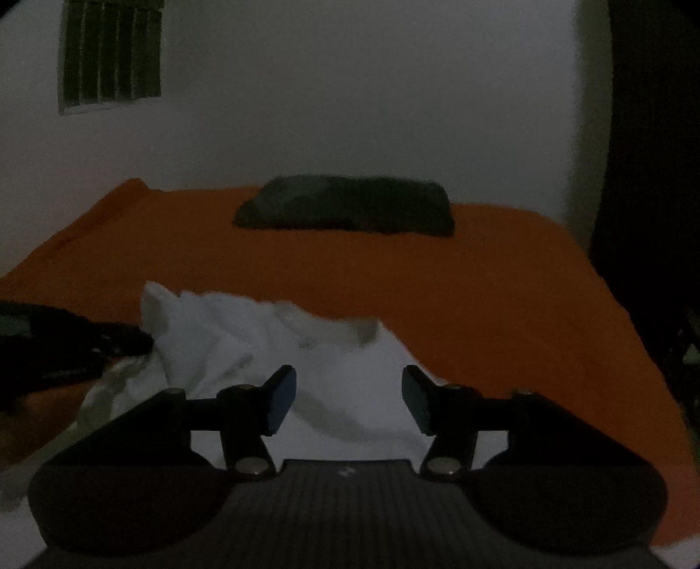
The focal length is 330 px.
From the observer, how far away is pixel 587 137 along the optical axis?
0.837 metres

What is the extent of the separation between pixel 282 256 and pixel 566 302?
18.42 inches

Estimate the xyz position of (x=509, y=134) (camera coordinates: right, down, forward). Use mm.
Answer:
(523, -544, 902)

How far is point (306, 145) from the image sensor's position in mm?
1046

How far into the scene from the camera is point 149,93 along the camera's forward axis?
1022 millimetres

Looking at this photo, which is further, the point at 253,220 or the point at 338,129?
the point at 338,129

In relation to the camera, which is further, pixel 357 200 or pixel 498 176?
pixel 498 176

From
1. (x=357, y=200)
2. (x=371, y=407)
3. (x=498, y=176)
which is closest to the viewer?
(x=371, y=407)

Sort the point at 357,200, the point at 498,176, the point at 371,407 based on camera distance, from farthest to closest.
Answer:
the point at 498,176
the point at 357,200
the point at 371,407

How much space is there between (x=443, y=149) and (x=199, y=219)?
77.3 centimetres

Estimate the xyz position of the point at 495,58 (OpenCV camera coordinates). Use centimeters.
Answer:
(46.5, -77.3, 77.5)

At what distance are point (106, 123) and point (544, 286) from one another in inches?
57.50

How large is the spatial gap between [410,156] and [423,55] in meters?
0.358

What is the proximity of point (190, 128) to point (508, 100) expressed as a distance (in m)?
1.199

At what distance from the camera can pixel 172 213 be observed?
0.788 metres

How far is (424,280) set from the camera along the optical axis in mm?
476

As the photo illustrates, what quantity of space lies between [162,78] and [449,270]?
1.418m

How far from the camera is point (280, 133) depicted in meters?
1.043

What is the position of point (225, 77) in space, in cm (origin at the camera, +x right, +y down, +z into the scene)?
(-47.4, -82.9, 96.6)

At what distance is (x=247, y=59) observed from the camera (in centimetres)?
91.2

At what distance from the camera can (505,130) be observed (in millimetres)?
897

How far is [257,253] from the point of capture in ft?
1.836

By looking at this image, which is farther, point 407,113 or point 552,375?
point 407,113
